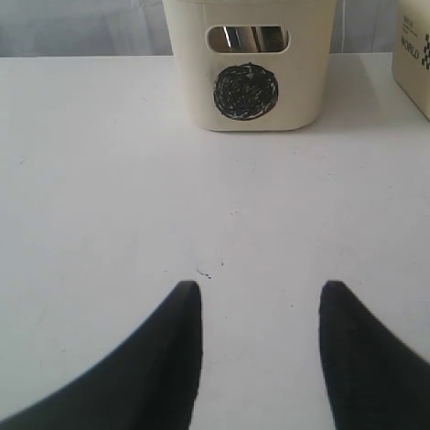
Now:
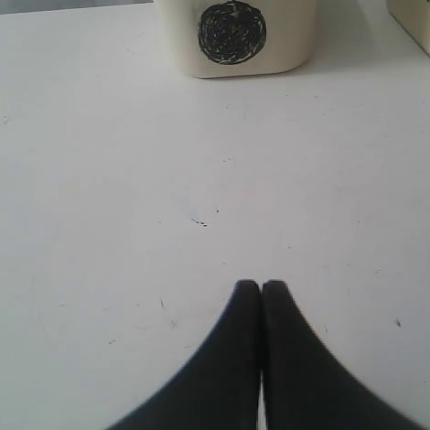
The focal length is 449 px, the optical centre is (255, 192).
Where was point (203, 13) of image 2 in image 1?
[220, 72]
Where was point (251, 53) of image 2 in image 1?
[262, 111]
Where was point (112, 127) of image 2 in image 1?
[124, 173]
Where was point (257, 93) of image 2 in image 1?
[266, 149]
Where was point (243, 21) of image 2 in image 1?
[257, 82]
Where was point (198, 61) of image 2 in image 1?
[212, 116]
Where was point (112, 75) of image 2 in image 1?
[128, 122]
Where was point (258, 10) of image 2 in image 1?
[272, 73]
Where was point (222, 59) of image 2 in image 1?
[235, 115]
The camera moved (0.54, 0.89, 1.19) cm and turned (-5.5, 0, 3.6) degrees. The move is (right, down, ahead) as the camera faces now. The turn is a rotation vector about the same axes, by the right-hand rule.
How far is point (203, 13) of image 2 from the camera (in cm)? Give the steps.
Same point in image 1: (220, 72)
Lens distortion: small
With the camera's turn undone = (220, 72) rotated by (5.5, 0, -3.6) degrees = (210, 27)
Parallax in y = 27 - 13 = 14 px
Pixels from centre = 27 - 192 = -165 px
Depth = (focal length × move down - pixels from centre × move ahead) / parallax = (449 × 0.89 - (-165) × 1.19) / 14 = (399.61 - (-196.35)) / 14 = 595.96 / 14 = 42.6 cm
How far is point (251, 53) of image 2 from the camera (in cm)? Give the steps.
Same point in image 1: (262, 111)
Lens distortion: small
With the camera's turn undone = (262, 111) rotated by (5.5, 0, -3.6) degrees = (256, 65)
Parallax in y = 65 - 53 = 12 px
Pixels from centre = 65 - 192 = -127 px
Depth = (focal length × move down - pixels from centre × move ahead) / parallax = (449 × 0.89 - (-127) × 1.19) / 12 = (399.61 - (-151.13)) / 12 = 550.74 / 12 = 45.9 cm
